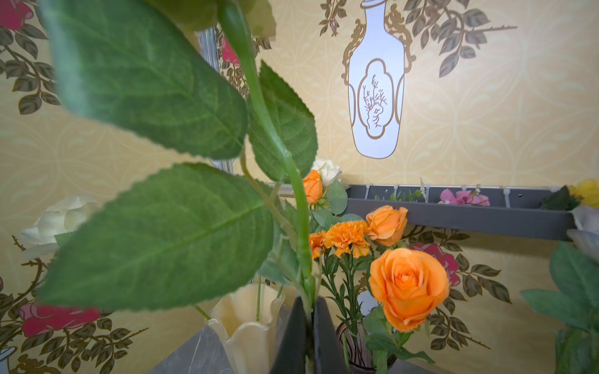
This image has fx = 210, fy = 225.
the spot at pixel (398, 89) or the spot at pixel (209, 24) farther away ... the spot at pixel (398, 89)
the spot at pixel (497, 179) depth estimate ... 40.3 cm
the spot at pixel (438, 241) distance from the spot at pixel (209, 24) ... 54.5 cm
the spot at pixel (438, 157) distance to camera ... 44.6 cm
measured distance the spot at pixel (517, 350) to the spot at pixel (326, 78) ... 69.5 cm
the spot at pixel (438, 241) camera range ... 47.1 cm
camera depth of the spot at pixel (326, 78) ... 53.8 cm
